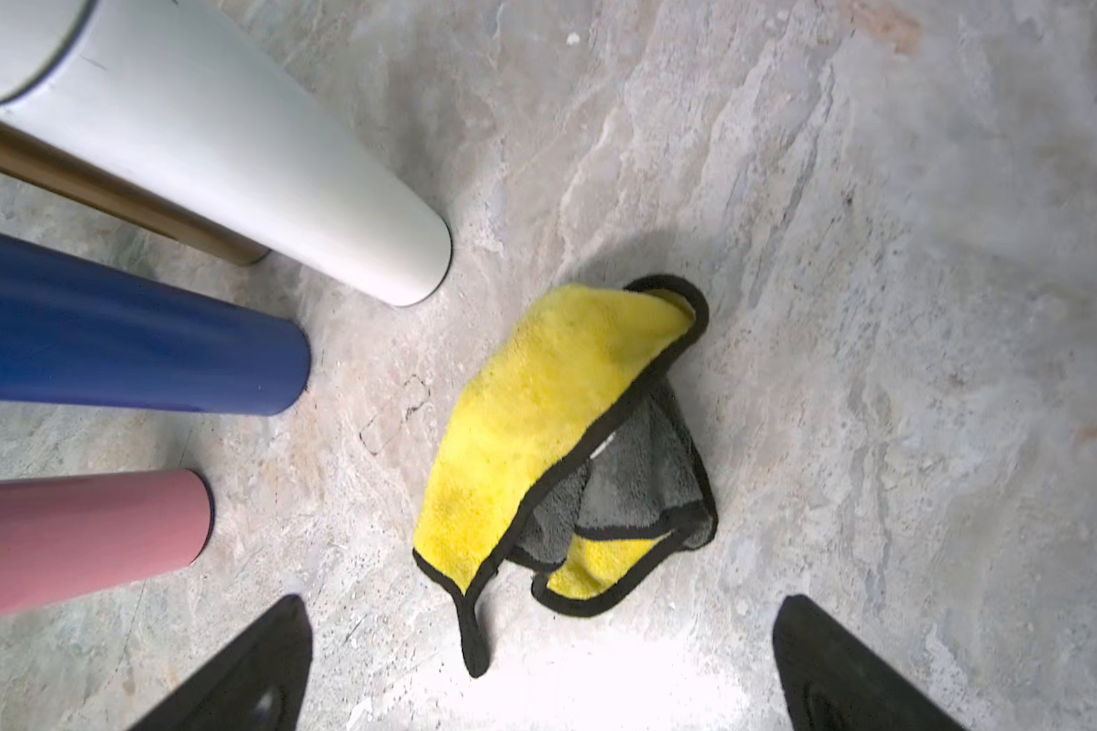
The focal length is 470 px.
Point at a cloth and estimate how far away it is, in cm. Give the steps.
Position in the image: (528, 408)
Endpoints: (509, 337), (638, 585)
Apparent size = sqrt((638 - 509)**2 + (585 - 337)**2) = 280 px
Real size ~ 13.0 cm
Distance from the camera = focal length * real size / apparent size = 470 * 13.0 / 280 = 21.8 cm
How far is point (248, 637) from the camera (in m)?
0.075
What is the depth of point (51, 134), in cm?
13.9
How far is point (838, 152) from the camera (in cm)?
24.8
